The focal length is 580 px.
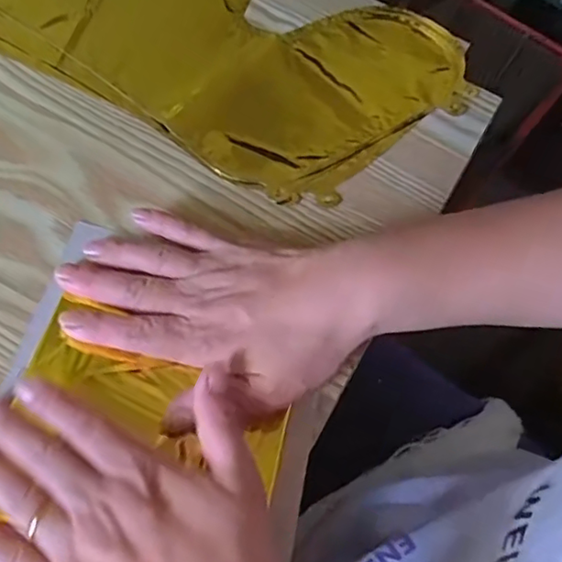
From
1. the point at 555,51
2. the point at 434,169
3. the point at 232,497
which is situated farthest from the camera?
the point at 555,51

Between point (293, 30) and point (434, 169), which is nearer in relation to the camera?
point (434, 169)

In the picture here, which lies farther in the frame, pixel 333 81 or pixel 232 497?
pixel 333 81

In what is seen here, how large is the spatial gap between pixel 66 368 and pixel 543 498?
0.25 m

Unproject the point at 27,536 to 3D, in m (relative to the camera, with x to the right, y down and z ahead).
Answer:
(-0.112, 0.112, 0.262)

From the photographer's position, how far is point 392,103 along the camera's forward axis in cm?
42.9

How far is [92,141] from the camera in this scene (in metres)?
0.38

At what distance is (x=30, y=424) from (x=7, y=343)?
0.05 m

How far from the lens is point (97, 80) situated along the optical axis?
1.303 ft

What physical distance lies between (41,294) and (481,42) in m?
0.85

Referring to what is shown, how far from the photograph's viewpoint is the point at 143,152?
38.0 centimetres

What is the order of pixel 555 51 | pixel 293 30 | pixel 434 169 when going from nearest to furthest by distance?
pixel 434 169, pixel 293 30, pixel 555 51

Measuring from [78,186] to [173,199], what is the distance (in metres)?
0.06

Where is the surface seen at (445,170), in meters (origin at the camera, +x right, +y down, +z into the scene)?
(0.113, -0.077, 0.406)

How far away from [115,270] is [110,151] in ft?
0.32

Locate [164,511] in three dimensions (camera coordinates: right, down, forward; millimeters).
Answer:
(-50, 96, 255)

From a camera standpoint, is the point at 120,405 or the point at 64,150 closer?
the point at 120,405

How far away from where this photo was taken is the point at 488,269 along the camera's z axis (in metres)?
0.30

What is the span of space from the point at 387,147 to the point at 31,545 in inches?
12.37

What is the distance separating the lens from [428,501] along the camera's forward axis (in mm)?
415

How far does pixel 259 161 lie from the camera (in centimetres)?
38.5

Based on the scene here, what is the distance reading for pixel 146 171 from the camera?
373 mm

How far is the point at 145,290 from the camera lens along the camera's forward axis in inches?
12.53
